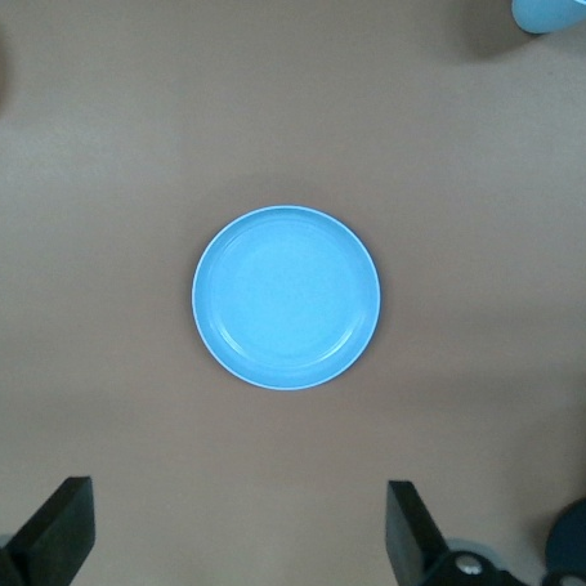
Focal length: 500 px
Prompt: Measure how far the blue plate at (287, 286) sits above or below the gripper's centerline in the wrist view.
Response: Up 1.7 inches

Prompt: What is the lateral distance, with direction, from the gripper tips to the blue plate?
Response: Right 1.0 inches

Prompt: How much further along its pointing direction must the tool tip go to reach the level of the blue plate?
Response: 15.1 inches

